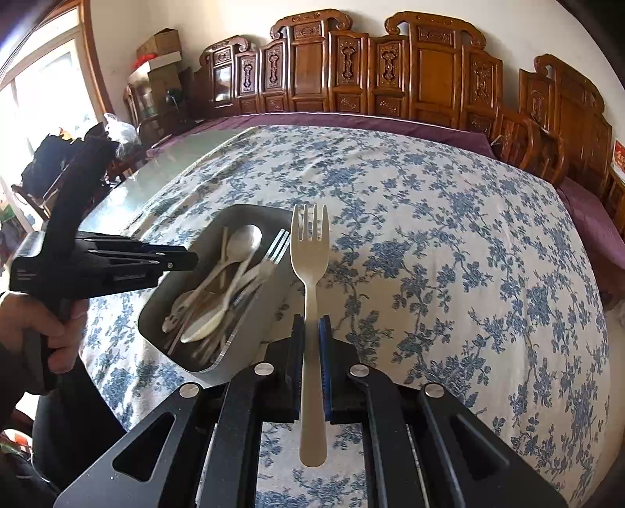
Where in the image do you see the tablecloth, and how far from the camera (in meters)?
[449, 250], 0.285 meters

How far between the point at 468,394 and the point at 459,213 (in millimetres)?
276

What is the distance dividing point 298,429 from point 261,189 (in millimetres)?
390

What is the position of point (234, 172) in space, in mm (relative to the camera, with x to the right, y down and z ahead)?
(-173, -207, 499)

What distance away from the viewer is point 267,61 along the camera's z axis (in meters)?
1.103

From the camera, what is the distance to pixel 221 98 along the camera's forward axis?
1.400 metres

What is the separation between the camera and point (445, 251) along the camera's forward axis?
285mm

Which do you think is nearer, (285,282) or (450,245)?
(285,282)

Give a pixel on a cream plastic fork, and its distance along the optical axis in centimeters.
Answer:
(311,242), 16.7 centimeters

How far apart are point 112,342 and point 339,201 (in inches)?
16.32

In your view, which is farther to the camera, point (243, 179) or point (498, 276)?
point (243, 179)

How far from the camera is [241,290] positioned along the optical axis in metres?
0.256

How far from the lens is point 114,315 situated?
275 mm

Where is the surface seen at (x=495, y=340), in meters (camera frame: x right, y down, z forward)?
(0.200, 0.084, 0.195)

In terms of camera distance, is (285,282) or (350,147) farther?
(350,147)

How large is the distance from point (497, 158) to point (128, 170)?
218.8 centimetres

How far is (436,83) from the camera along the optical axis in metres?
0.806

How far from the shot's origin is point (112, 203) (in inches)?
21.96

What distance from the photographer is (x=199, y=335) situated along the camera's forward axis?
0.694 feet
